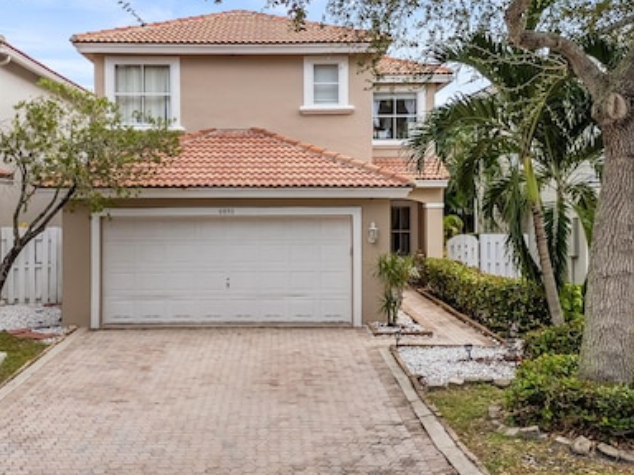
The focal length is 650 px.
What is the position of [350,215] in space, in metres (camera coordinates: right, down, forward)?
(0.70, -0.48, 13.76)

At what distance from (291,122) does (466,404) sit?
31.6 ft

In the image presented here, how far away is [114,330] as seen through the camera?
13.3 metres

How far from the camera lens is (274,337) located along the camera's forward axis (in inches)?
506

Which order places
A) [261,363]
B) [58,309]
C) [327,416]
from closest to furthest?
1. [327,416]
2. [261,363]
3. [58,309]

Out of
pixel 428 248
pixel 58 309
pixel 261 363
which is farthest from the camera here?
pixel 428 248

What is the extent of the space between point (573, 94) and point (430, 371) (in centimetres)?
472

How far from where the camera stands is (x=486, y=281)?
13967 millimetres

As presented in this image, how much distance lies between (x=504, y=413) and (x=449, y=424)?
686 millimetres

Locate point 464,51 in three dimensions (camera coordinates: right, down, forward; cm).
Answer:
(218, -276, 960)

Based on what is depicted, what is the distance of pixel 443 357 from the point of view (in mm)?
11364

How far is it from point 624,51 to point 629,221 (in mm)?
3300

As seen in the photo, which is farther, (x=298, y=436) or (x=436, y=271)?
(x=436, y=271)

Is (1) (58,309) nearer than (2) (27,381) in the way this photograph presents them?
No

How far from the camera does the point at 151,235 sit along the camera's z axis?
13609mm

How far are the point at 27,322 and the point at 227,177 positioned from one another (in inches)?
216

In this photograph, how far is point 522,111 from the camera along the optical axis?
31.7 ft

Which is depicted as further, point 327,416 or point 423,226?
point 423,226

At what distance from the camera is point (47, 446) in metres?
7.05

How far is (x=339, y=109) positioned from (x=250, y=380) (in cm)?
851

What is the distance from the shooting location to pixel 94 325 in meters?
13.4

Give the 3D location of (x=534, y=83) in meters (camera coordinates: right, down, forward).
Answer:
(3.20, -2.29, 9.65)

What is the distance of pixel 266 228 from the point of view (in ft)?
45.3
